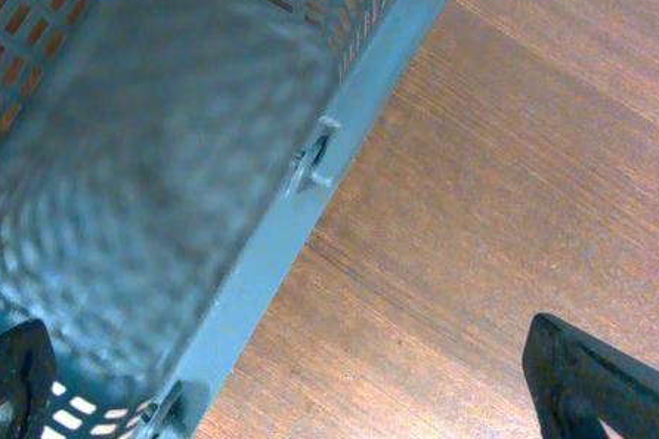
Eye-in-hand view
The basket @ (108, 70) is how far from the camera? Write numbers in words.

Forty-three centimetres

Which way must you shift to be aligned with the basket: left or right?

Left

